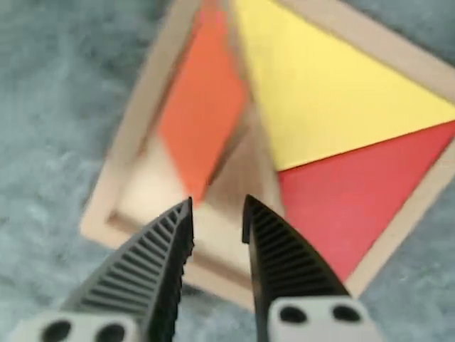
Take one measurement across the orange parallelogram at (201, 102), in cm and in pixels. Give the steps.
Real span ~ 2.6 cm
Opposite edges: (169, 90), (238, 116)
Span in pixels = sqrt((238 - 169)**2 + (116 - 90)**2) = 74 px
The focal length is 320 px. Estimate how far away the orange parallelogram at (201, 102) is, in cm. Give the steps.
Distance = focal length * real span / span in pixels = 320 * 2.6 / 74 = 11.2 cm
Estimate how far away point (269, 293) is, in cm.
8.1
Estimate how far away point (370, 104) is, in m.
0.111
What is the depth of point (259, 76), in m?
0.112
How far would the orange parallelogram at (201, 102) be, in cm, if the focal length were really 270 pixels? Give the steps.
Distance = focal length * real span / span in pixels = 270 * 2.6 / 74 = 9.5 cm
